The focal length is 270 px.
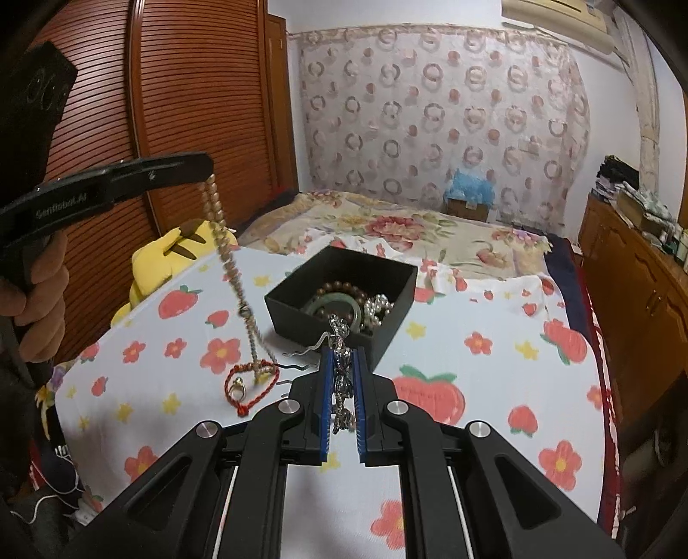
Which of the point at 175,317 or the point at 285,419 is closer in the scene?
the point at 285,419

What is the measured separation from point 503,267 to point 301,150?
201.1 cm

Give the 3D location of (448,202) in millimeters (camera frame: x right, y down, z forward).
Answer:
(746, -618, 1698)

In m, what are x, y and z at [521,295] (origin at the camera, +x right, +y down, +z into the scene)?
(0.568, 0.016, 0.708)

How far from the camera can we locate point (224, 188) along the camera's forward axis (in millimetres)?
1042

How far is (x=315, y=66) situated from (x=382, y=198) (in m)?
1.346

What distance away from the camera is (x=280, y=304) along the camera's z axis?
10.43 inches

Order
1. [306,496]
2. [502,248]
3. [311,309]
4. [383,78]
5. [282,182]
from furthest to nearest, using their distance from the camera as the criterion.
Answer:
[383,78]
[282,182]
[502,248]
[311,309]
[306,496]

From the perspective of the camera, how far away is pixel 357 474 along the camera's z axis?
0.176 meters

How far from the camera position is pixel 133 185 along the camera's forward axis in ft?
0.301

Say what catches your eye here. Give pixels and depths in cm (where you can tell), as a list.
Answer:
- green bangle (333, 303)
- yellow plush toy (172, 254): 65.7 cm
- strawberry-print cloth (495, 366): 24.6 cm
- black box (296, 311): 25.7 cm
- bed (387, 228): 119.4 cm
- red cord bracelet (254, 385)

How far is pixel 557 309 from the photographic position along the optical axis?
0.648 m

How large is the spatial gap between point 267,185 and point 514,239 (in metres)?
1.283

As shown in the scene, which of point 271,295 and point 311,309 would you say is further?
point 311,309

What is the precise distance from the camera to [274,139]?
1215 mm

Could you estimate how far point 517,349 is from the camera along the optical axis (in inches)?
10.13

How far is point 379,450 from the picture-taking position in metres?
0.066

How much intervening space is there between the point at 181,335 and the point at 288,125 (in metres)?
2.238
